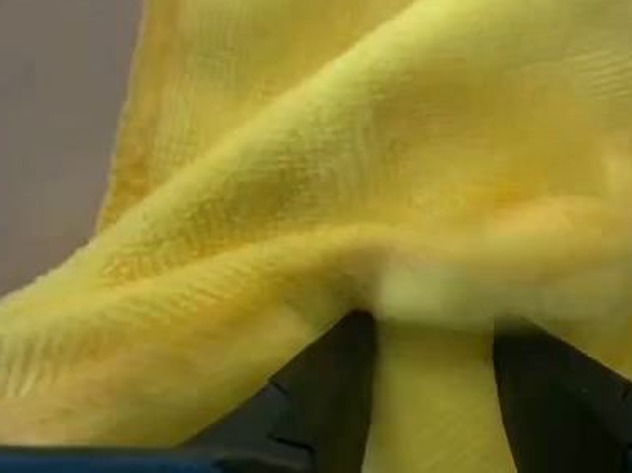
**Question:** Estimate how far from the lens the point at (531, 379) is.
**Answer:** 3.1 in.

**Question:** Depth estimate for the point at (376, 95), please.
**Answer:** 3.7 in.

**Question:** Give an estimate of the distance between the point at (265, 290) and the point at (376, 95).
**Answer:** 1.5 in.

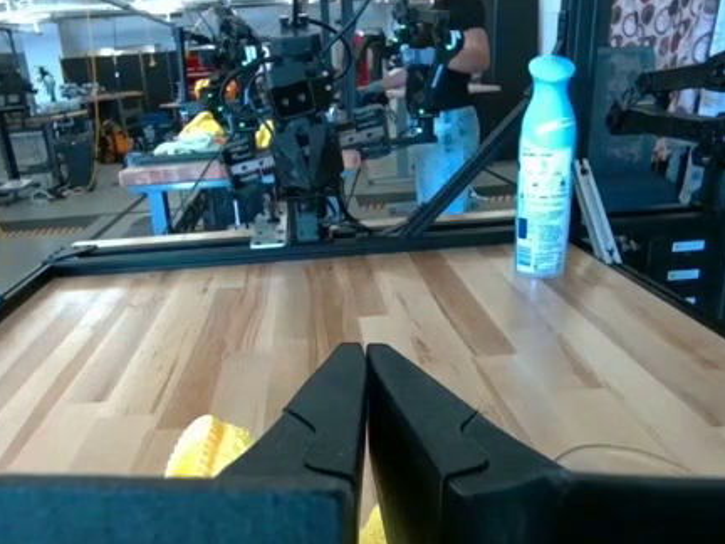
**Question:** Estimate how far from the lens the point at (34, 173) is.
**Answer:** 189.9 in.

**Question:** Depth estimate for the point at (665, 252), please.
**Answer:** 31.8 in.

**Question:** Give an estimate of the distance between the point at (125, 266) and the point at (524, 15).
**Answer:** 174.7 in.

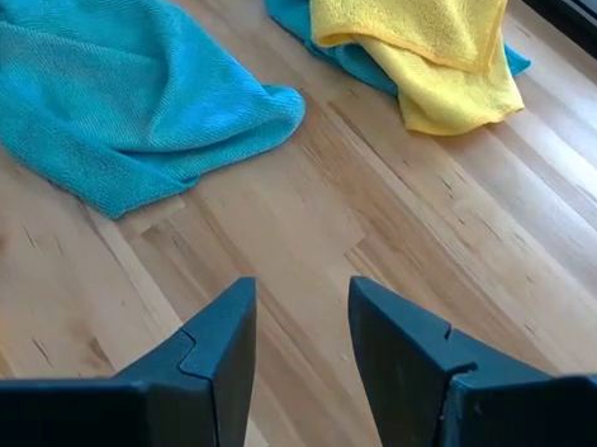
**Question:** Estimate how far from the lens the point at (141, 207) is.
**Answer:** 10.2 in.

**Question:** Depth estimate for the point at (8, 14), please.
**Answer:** 10.5 in.

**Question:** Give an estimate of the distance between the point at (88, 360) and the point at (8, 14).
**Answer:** 9.4 in.

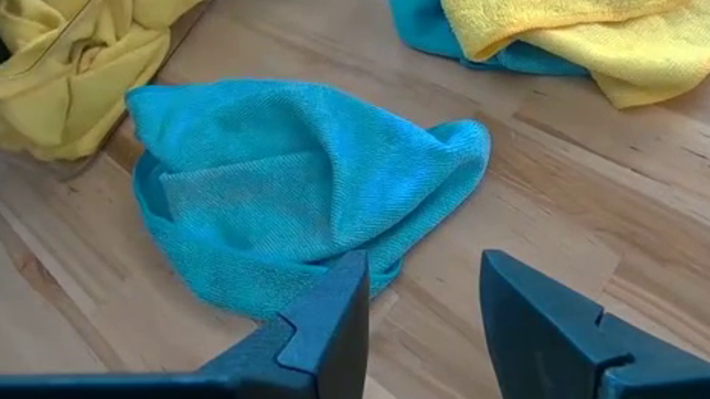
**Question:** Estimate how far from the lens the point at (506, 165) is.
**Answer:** 11.6 in.

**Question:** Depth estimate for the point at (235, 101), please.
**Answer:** 13.4 in.

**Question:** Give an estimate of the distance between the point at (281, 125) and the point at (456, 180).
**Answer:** 4.8 in.

